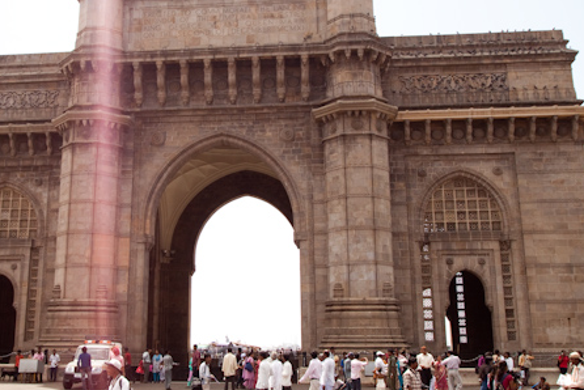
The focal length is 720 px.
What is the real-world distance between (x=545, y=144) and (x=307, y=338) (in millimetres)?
10738

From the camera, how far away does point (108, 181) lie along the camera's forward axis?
80.3 feet

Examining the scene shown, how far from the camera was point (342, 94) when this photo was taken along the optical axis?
24.2m

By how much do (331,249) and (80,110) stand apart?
9.77m

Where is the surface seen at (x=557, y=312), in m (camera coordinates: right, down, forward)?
(8.75, 3.86, 24.23)

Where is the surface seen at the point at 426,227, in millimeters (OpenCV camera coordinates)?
(4661, 1108, 25336)

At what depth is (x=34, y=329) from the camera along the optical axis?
83.6 feet

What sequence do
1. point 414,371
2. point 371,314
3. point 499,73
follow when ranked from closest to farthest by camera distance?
point 414,371, point 371,314, point 499,73

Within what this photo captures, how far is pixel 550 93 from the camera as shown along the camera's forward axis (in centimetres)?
2617

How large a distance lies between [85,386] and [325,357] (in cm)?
757

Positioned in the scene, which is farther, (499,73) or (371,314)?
(499,73)

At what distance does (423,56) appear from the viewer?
2628 centimetres

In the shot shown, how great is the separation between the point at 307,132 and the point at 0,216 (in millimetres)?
11899

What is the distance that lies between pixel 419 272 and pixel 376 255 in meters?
2.53

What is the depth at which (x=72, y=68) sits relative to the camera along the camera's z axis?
991 inches

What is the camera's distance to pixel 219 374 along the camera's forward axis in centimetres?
2612

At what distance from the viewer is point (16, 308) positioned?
84.5ft

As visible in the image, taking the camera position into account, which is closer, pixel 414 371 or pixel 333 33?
pixel 414 371

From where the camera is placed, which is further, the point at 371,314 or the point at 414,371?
the point at 371,314

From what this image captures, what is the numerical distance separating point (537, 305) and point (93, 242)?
1486 cm

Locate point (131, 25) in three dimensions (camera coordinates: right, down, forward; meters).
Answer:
(-5.89, -6.23, 26.33)

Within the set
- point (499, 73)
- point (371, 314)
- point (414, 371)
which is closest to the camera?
point (414, 371)

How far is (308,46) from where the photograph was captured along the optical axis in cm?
2477
